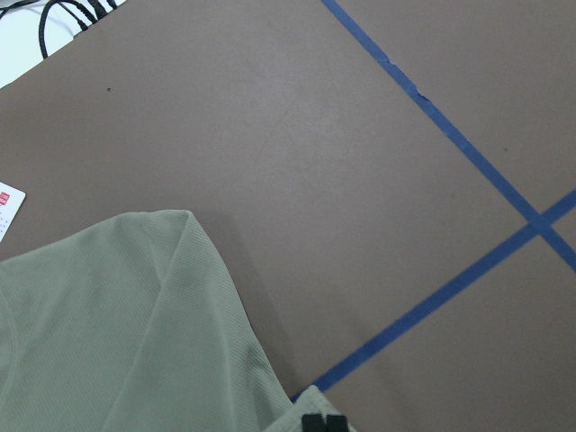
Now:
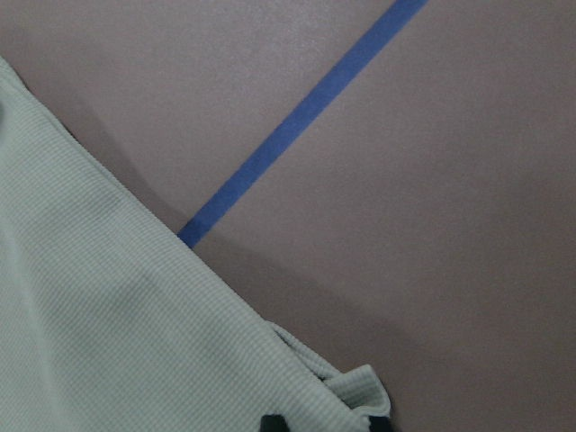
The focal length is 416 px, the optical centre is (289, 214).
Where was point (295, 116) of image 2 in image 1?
[399, 317]
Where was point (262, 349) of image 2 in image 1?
out of view
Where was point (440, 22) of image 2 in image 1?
[491, 282]
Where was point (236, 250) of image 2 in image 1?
[351, 396]
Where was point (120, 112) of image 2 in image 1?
[282, 287]
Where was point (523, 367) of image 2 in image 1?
out of view
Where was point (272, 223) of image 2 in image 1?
[377, 383]
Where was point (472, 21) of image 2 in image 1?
[509, 286]
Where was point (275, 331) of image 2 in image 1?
out of view
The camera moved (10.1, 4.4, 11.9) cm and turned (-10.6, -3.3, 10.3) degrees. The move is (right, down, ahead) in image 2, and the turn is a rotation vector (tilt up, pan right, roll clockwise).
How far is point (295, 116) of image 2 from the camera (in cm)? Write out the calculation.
In image 1: (399, 317)
Lens distortion: small
Corrected for the turn = (399, 317) rotated by (10.6, 3.3, -10.3) degrees = (432, 216)
Parallax in x = 432 − 295 = 137 px
Pixels from centre = 432 − 289 = 143 px
Depth = (focal length × move right − pixels from centre × move ahead) / parallax = (416 × 10.1 − 143 × 11.9) / 137 = (4201.6 − 1701.7) / 137 = 2499.9 / 137 = 18.2 cm
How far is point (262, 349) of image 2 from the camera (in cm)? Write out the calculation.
In image 1: out of view, so can't triangulate
Depth by eye ≈ 15.9 cm
